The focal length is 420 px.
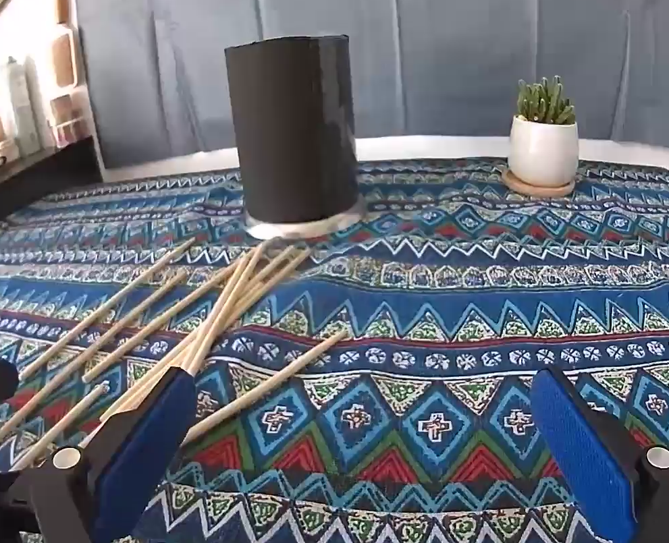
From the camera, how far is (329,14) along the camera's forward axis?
20.38 inches

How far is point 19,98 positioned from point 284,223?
29.66 inches

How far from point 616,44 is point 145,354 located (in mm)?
695

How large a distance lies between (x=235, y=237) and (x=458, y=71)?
1.325 feet

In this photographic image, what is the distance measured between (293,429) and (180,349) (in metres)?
0.091

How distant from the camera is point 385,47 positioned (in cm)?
53.1

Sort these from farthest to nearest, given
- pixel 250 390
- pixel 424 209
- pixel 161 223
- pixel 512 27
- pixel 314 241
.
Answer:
pixel 512 27 → pixel 161 223 → pixel 424 209 → pixel 314 241 → pixel 250 390

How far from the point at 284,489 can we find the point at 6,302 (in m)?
0.322

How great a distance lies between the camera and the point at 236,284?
274 millimetres

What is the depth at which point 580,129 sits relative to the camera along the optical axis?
20.98 inches

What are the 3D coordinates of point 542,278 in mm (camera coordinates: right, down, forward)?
(139, 6, 255)

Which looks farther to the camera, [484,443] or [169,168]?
[169,168]

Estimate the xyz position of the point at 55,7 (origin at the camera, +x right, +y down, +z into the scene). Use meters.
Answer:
(-0.547, -0.495, 0.540)

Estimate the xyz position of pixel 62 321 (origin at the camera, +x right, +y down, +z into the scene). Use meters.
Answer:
(-0.205, 0.039, 0.263)

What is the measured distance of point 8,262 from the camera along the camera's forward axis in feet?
1.221

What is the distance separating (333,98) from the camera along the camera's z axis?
1.022 ft

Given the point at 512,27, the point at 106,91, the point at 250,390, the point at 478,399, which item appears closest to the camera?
the point at 478,399

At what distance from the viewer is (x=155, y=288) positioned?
293mm

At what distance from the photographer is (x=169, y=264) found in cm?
32.5

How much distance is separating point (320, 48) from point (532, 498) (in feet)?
1.023

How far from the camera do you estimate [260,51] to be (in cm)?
27.6

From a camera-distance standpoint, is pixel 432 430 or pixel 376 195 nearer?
pixel 432 430
